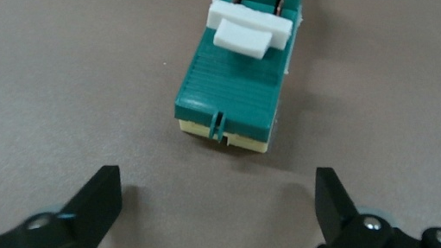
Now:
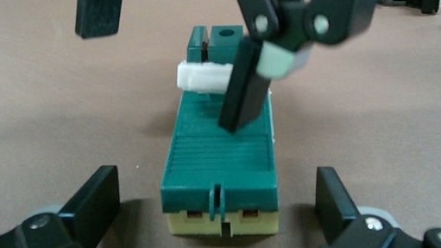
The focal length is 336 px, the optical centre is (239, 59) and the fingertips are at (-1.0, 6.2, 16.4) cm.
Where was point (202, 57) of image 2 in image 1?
out of view
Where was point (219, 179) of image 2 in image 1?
[223, 106]
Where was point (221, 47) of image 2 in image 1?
out of view
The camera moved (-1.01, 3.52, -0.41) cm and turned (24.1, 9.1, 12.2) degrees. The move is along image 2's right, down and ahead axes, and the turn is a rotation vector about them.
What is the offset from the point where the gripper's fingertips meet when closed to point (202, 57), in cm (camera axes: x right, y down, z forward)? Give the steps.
In image 1: out of view, so can't triangulate
Depth by eye ≈ 17.4 cm
Right of the camera = (x - centre x) × depth / focal length = (202 - 239) × 17.4 / 336 = -1.9 cm
Down from the camera = (y - centre y) × depth / focal length = (57 - 59) × 17.4 / 336 = -0.1 cm
From the fingertips = (right, down, depth) - fingertips = (-1.9, -0.1, 17.4) - (-1.0, 6.2, 16.4) = (-0.9, -6.3, 1.0) cm
Between the fingers? no
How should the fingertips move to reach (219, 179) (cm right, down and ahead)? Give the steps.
In image 1: (223, 106)
Lens distortion: small
Without the rotation = (223, 106) rotated by (-24.1, -9.1, -12.2) degrees = (190, 281)
Disparity in y = 281 - 179 = 102 px
Pixels from centre = 281 - 59 = 222 px
Depth = (focal length × move down - pixels from centre × move ahead) / disparity = (336 × 3.52 - 222 × (-0.41)) / 102 = (1182.72 - (-91.02)) / 102 = 1273.74 / 102 = 12.5 cm
Right of the camera = (x - centre x) × depth / focal length = (219 - 239) × 12.5 / 336 = -0.7 cm
Down from the camera = (y - centre y) × depth / focal length = (179 - 59) × 12.5 / 336 = 4.5 cm
From the fingertips = (right, down, depth) - fingertips = (-0.7, 4.5, 12.5) - (-1.0, 6.2, 16.4) = (0.3, -1.7, -3.9) cm
Between the fingers? no
